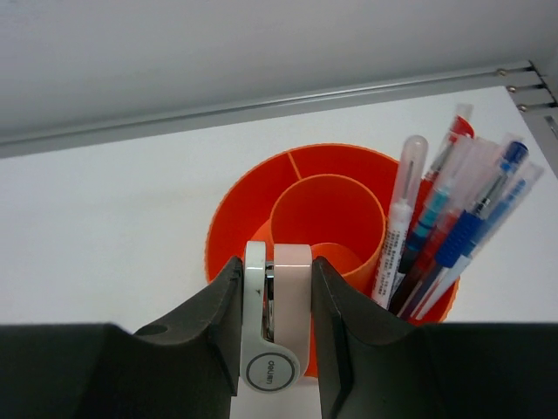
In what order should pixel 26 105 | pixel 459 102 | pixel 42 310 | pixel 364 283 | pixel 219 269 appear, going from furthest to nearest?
pixel 26 105
pixel 459 102
pixel 42 310
pixel 219 269
pixel 364 283

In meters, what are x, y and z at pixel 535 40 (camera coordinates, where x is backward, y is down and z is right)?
(-0.393, -0.198, 0.292)

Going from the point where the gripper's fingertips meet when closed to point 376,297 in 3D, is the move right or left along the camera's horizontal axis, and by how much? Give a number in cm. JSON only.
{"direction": "right", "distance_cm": 5.3}

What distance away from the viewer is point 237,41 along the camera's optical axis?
0.376 meters

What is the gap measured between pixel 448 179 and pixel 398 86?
0.935ft

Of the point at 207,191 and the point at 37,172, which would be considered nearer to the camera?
the point at 207,191

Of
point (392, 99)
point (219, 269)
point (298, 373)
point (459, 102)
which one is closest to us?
point (298, 373)

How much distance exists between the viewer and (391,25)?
1.219ft

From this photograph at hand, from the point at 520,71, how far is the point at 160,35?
1.357 ft

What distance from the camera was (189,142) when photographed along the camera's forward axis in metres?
0.385

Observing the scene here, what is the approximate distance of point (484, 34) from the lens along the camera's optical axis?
38.4 cm

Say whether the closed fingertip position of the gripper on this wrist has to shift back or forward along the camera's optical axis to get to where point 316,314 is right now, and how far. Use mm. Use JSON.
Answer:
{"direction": "back", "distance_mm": 20}

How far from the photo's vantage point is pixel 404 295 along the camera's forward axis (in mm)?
186

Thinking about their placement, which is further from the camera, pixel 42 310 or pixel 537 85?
pixel 537 85

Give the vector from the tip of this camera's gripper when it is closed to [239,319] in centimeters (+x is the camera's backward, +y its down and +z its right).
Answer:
(2.4, 1.6, -1.4)

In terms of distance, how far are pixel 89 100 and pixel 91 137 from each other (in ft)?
0.154

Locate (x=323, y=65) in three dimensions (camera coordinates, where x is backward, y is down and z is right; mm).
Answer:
(-406, -173, 47)

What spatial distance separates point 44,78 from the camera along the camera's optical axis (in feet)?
1.306

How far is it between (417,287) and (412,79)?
0.319 m

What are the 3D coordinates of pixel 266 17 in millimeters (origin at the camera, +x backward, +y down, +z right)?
(-357, -203, -18)

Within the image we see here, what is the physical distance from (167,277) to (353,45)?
318 millimetres

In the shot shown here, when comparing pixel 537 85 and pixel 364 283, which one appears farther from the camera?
pixel 537 85

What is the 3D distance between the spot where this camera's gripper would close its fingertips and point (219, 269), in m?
0.078

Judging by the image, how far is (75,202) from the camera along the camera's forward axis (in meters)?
0.363

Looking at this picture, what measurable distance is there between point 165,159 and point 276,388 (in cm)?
29.8

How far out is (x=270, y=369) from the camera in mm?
138

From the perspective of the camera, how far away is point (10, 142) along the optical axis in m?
0.437
